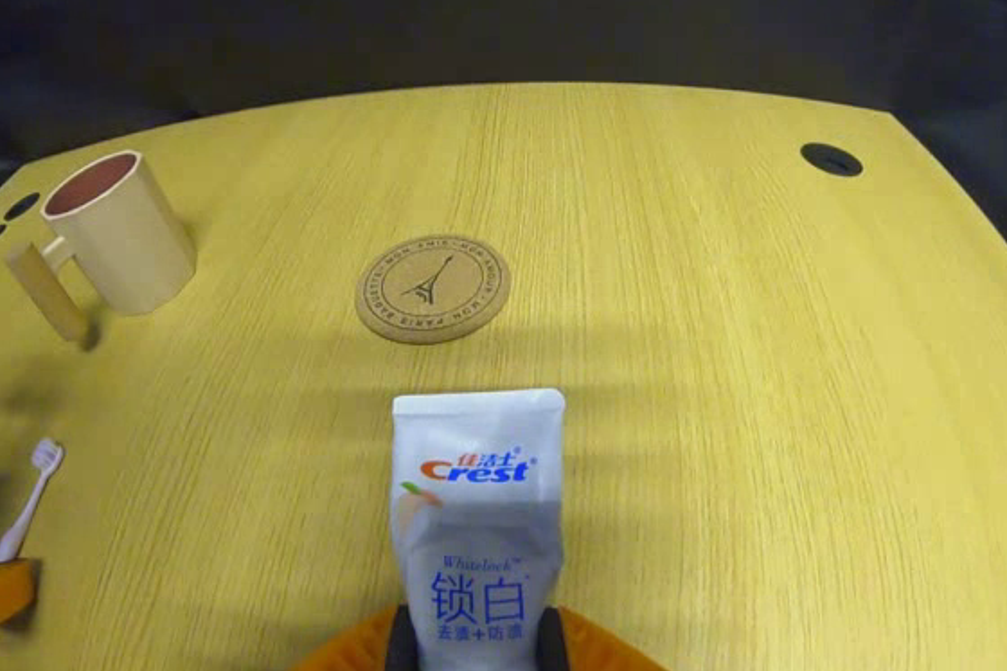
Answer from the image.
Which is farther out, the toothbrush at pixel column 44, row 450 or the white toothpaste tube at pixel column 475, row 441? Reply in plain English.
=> That's the toothbrush.
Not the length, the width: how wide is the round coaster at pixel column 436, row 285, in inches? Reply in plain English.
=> Looks like 3.4 inches.
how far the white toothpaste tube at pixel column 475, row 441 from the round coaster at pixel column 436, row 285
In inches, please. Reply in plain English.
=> Approximately 8.2 inches.
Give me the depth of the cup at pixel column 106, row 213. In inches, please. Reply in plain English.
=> About 11.3 inches from the camera.
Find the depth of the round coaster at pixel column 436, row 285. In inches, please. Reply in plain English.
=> 13.1 inches.
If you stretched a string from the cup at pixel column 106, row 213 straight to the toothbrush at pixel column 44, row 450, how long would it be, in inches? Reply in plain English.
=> Roughly 6.5 inches.
